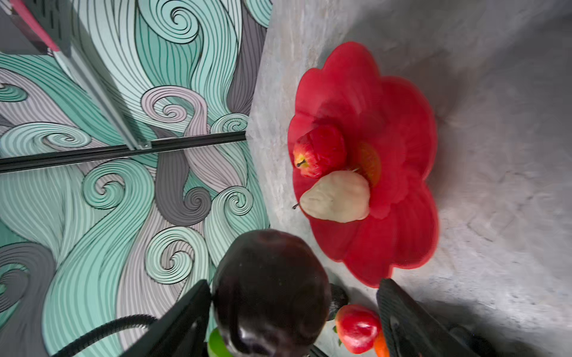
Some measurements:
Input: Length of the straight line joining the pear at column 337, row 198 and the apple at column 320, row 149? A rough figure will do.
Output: 6 centimeters
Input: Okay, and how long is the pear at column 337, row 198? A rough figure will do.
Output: 9 centimeters
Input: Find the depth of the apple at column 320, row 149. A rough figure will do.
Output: 26 centimeters
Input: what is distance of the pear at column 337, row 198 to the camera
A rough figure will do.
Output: 24 centimeters
